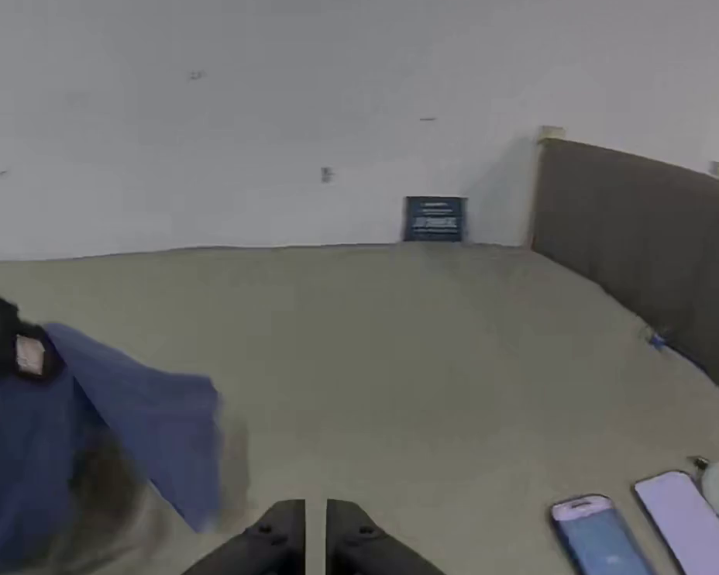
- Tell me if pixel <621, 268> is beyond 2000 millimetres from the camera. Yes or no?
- No.
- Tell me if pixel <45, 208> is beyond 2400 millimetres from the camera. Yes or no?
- No.
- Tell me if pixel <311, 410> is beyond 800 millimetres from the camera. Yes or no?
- No.
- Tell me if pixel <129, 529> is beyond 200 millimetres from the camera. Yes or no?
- Yes.
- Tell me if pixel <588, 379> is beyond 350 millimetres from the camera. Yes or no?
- Yes.
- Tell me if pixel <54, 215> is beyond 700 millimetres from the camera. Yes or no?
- Yes.
